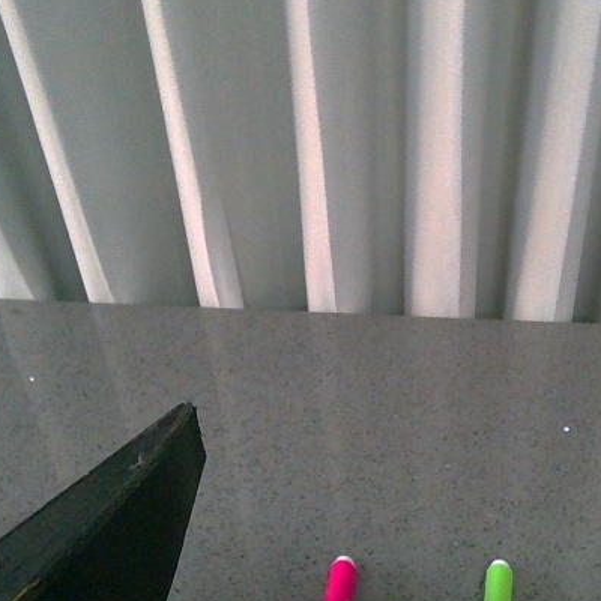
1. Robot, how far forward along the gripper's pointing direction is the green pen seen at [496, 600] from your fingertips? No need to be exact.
5 inches
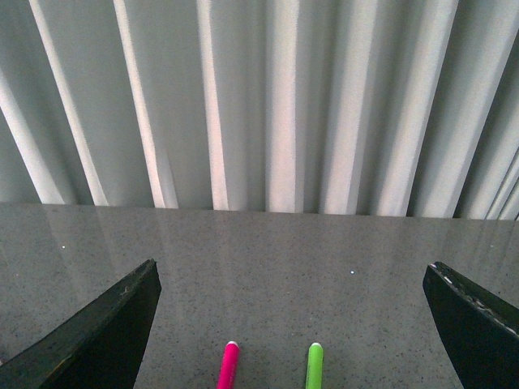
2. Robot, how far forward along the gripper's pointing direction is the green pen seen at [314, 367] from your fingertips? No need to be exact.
5 inches
